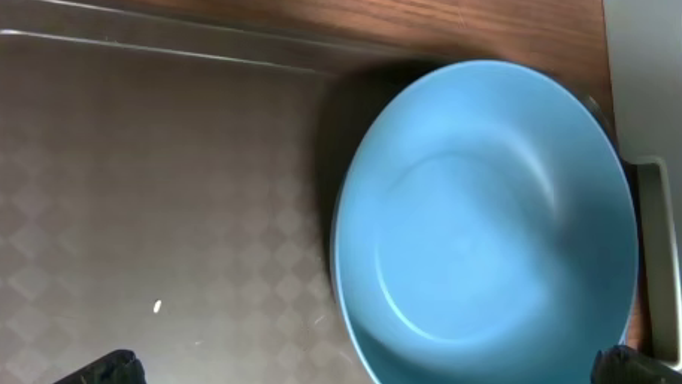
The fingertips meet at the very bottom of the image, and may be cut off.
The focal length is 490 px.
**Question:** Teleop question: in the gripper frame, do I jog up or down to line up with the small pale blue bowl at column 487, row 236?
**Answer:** The gripper should go down.

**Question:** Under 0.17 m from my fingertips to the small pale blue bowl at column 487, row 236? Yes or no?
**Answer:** No.

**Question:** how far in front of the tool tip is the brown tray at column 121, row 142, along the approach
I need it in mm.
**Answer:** About 146 mm along the axis.

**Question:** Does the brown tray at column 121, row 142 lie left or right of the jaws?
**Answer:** The brown tray at column 121, row 142? left.

